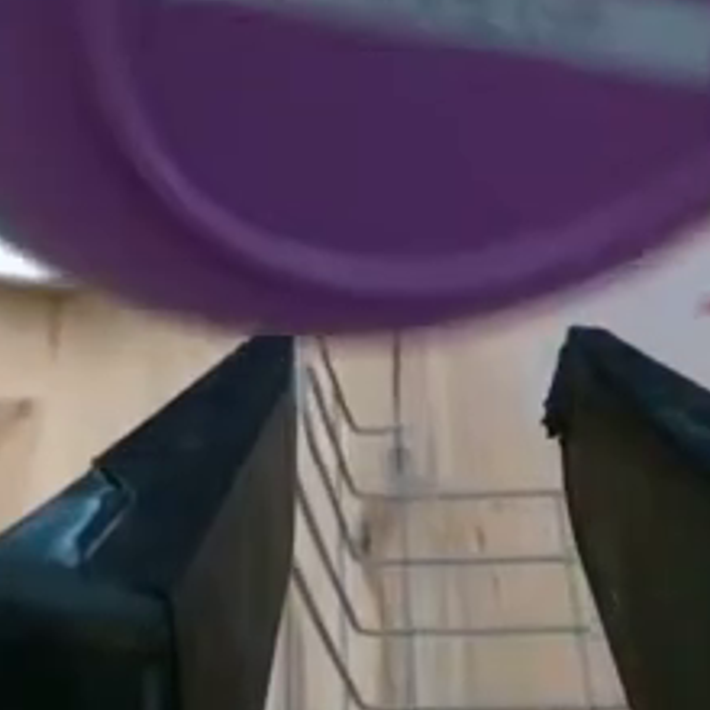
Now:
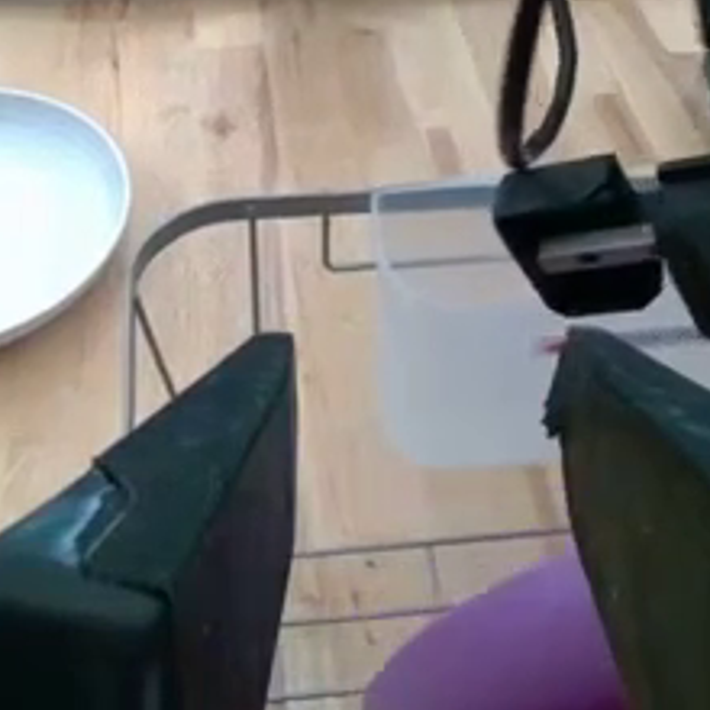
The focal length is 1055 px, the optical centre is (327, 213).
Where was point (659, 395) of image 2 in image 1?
on the gripper
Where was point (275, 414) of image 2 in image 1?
on the gripper
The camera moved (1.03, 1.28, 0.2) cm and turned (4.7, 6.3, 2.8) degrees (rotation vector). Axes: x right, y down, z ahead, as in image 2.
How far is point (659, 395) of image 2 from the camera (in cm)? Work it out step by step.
Match in image 1: it moves with the camera, so can't triangulate
Depth by eye ≈ 8.8 cm
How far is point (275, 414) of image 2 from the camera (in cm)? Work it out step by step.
Match in image 1: it moves with the camera, so can't triangulate
Depth by eye ≈ 8.8 cm
